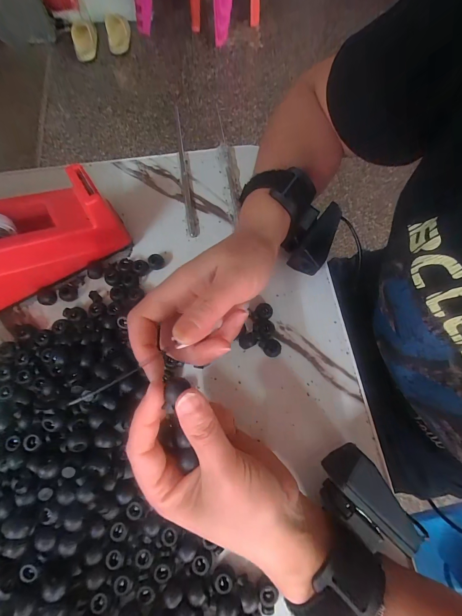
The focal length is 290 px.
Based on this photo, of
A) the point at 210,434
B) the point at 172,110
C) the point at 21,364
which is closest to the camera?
the point at 210,434

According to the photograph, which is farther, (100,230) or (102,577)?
(100,230)

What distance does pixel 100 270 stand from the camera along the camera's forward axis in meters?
0.284

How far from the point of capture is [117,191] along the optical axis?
319 millimetres

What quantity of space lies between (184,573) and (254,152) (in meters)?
0.402

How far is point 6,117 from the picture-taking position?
3.687 feet

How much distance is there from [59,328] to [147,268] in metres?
0.094

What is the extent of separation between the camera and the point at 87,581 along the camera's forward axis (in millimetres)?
201

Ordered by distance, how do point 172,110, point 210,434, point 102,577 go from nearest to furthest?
1. point 210,434
2. point 102,577
3. point 172,110

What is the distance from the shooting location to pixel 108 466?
0.717 ft

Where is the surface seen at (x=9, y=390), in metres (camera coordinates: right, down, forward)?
(-0.184, 0.068, 0.243)

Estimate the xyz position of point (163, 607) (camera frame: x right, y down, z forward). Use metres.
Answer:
(-0.046, 0.203, 0.198)

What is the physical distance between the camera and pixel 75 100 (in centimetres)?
120.8

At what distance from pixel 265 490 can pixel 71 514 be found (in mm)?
142

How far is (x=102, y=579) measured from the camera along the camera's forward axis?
20.3 centimetres

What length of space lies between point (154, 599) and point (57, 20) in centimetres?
188.2

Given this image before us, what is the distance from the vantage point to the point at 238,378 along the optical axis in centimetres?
25.9

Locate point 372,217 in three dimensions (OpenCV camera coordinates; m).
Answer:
(0.562, -0.358, 1.161)

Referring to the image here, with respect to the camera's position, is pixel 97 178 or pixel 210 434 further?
pixel 97 178

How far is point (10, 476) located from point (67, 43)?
1772 mm

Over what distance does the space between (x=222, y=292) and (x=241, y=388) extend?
4.49 inches

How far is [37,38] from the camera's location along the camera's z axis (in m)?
1.232

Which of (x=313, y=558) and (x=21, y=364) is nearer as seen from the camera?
(x=313, y=558)
